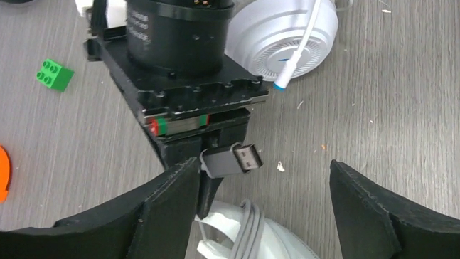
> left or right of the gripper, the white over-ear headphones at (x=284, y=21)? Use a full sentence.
To grasp the white over-ear headphones at (x=284, y=21), the jaws have to slide right.
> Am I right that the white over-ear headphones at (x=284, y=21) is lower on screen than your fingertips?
No.
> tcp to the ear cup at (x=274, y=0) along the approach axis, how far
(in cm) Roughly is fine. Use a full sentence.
Measured along the approach axis, the fingertips are short of the ear cup at (x=274, y=0) by 14 centimetres.
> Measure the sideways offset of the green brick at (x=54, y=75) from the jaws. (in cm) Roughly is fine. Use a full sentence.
The off-center distance of the green brick at (x=54, y=75) from the gripper centerline is 27 centimetres left.
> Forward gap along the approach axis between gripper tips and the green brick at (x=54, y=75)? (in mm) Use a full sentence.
The approach depth from the fingertips to the green brick at (x=54, y=75) is about 225 millimetres.
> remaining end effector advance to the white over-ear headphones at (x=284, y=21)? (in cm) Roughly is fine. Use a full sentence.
The remaining forward travel before the fingers are even with the white over-ear headphones at (x=284, y=21) is 13 centimetres.
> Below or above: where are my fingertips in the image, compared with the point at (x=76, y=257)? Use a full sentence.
The fingertips appear above the point at (x=76, y=257) in the image.
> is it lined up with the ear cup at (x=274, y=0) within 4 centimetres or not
yes
